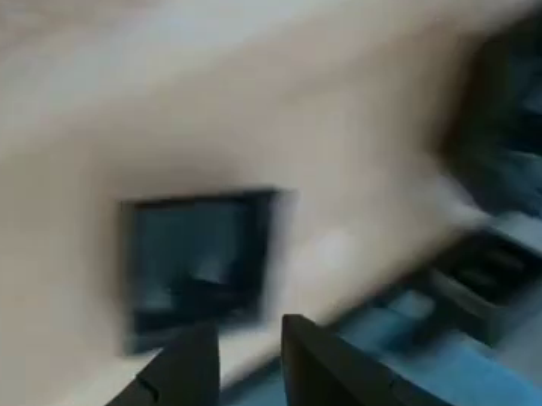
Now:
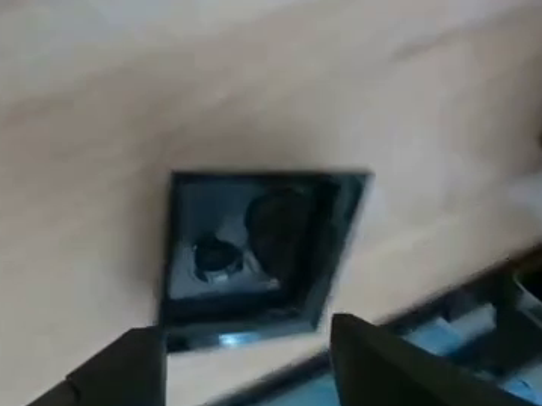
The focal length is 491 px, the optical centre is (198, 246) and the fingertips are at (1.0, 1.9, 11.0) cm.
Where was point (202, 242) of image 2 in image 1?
[158, 258]
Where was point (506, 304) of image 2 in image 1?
[427, 286]
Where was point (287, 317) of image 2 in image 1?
[244, 317]
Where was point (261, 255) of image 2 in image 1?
[210, 264]
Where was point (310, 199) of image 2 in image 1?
[244, 214]
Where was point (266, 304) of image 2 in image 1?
[225, 307]
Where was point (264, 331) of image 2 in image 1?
[227, 331]
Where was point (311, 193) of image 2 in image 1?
[245, 209]
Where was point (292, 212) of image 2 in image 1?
[231, 226]
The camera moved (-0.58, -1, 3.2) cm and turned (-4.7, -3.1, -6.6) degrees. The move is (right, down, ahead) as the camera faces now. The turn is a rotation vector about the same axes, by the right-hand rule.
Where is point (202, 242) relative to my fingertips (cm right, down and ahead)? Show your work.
Same point in image 1: (158, 258)
Lens distortion: small
Corrected for the turn = (158, 258) rotated by (4.7, 3.1, 6.6) degrees = (186, 215)
Parallax in y = 215 - 242 = -27 px
Pixels from centre = 215 - 246 = -31 px
Depth = (focal length * move down - pixels from centre * move ahead) / parallax = (491 * (-1) - (-31) * 3.2) / (-27) = (-491 - (-99.2)) / (-27) = -391.8 / (-27) = 14.5 cm
Right of the camera = (x - centre x) * depth / focal length = (202 - 198) * 14.5 / 491 = 0.1 cm
Down from the camera = (y - centre y) * depth / focal length = (242 - 246) * 14.5 / 491 = -0.1 cm
Offset = (right, down, depth) - fingertips = (0.1, -0.1, 14.5) - (1.0, 1.9, 11.0) = (-0.9, -2.0, 3.5) cm
Between the fingers? no
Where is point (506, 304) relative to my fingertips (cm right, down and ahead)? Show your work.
Same point in image 1: (427, 286)
Lens distortion: small
Corrected for the turn = (427, 286) rotated by (4.7, 3.1, 6.6) degrees = (455, 274)
Parallax in x = 455 - 506 = -51 px
Pixels from centre = 455 - 198 = 257 px
Depth = (focal length * move right - pixels from centre * move ahead) / parallax = (491 * (-0.58) - 257 * 3.2) / (-51) = (-284.78 - 822.4) / (-51) = -1107.18 / (-51) = 21.7 cm
Right of the camera = (x - centre x) * depth / focal length = (506 - 198) * 21.7 / 491 = 13.6 cm
Down from the camera = (y - centre y) * depth / focal length = (304 - 246) * 21.7 / 491 = 2.6 cm
Offset = (right, down, depth) - fingertips = (13.6, 2.6, 21.7) - (1.0, 1.9, 11.0) = (12.6, 0.7, 10.7) cm
Between the fingers? no
